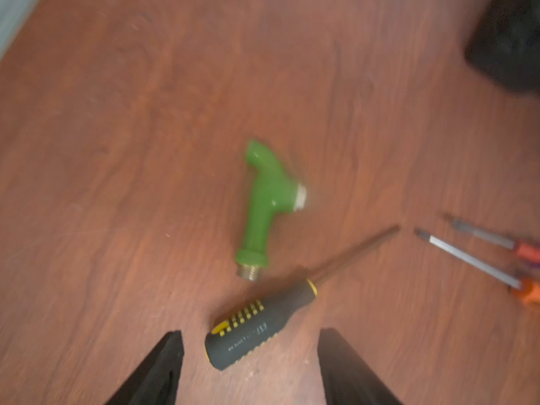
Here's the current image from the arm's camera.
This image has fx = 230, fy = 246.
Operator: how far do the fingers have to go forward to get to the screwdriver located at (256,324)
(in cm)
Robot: Approximately 5.1 cm.
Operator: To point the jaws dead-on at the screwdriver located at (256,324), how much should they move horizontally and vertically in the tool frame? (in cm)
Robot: 0.2 cm to the right / 6.0 cm down.
